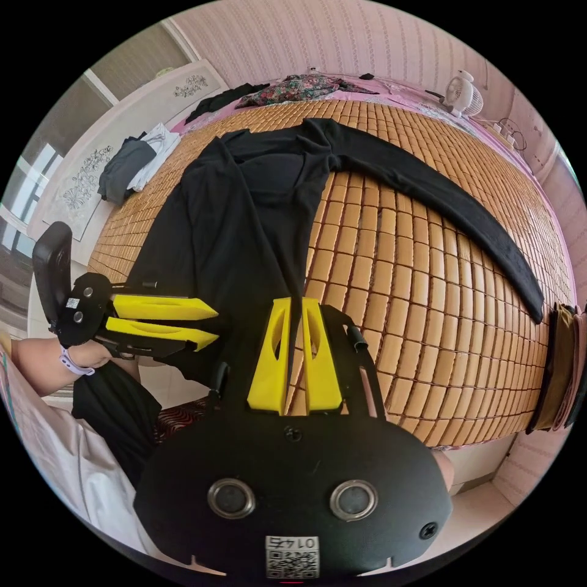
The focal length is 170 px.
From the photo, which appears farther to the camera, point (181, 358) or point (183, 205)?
point (183, 205)

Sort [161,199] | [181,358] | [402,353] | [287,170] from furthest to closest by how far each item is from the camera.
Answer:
[161,199] → [287,170] → [181,358] → [402,353]

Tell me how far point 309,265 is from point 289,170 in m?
0.191

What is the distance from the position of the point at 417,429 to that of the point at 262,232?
0.341 metres

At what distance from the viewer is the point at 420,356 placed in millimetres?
161

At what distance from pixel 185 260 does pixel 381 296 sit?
317mm

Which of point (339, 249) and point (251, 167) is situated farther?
point (251, 167)

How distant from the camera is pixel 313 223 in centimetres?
23.7

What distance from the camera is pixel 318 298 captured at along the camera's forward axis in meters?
0.209

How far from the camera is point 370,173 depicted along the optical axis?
229 mm

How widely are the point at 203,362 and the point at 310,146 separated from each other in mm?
441

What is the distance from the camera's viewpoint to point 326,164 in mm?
237

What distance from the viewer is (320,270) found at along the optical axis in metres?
0.217

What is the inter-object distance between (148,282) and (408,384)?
18.35 inches

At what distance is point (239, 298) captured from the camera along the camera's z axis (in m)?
0.225

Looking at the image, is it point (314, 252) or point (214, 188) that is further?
point (214, 188)

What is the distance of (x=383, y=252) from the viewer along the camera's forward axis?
20.0 cm

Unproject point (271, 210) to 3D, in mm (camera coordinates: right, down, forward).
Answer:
(-31, -142, 254)

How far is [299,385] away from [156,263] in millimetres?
357

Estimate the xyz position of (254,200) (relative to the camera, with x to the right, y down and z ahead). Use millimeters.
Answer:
(-62, -168, 265)

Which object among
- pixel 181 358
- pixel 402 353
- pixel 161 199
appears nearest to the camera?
pixel 402 353

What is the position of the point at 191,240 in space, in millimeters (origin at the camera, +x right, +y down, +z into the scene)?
(-187, -109, 281)

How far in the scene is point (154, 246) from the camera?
30.8 cm
